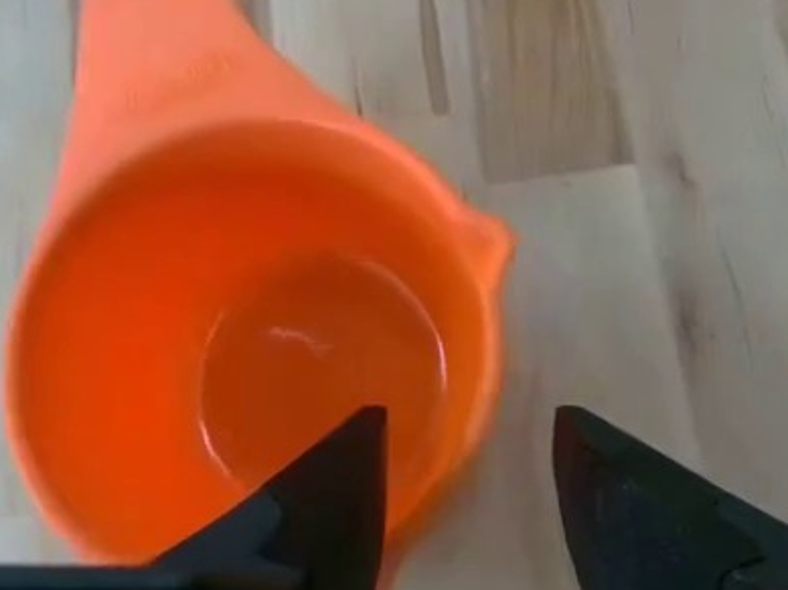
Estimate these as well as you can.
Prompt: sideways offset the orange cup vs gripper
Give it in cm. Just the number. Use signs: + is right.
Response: -4.9

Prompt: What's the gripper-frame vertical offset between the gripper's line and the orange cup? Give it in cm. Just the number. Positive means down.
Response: -0.8

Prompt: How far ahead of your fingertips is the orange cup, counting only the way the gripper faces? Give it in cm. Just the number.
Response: 5.5

